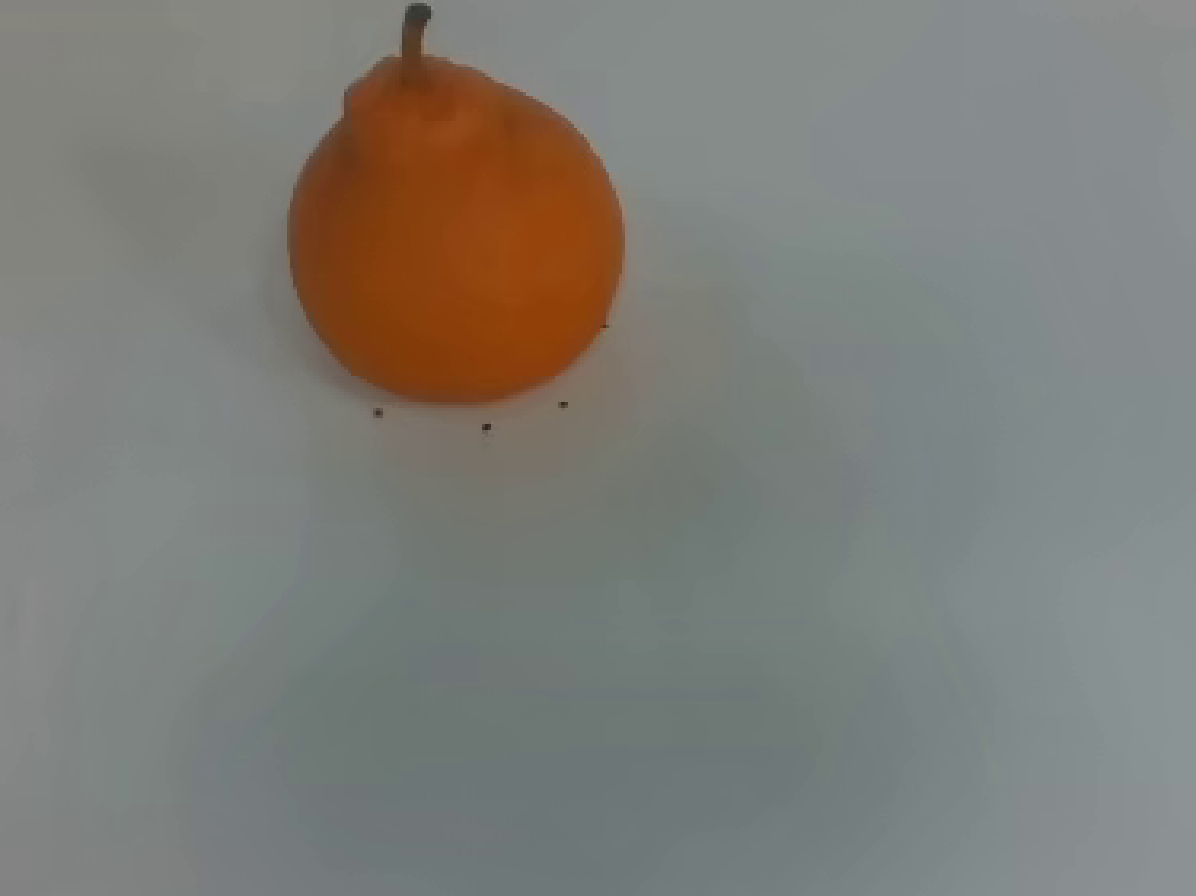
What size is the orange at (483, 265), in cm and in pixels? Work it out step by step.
True size ≈ 8.5 cm
Endpoints: (322, 137), (589, 350)
Size in pixels = √((589 − 322)² + (350 − 137)²) = 342 px
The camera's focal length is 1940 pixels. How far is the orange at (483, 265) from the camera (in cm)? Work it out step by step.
Distance = focal length × true size / size in pixels = 1940 × 8.5 / 342 = 48.2 cm
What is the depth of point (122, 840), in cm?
42.0
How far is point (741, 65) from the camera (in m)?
0.596
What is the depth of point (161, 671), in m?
0.449
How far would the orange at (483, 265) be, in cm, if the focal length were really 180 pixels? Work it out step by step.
Distance = focal length × true size / size in pixels = 180 × 8.5 / 342 = 4.5 cm
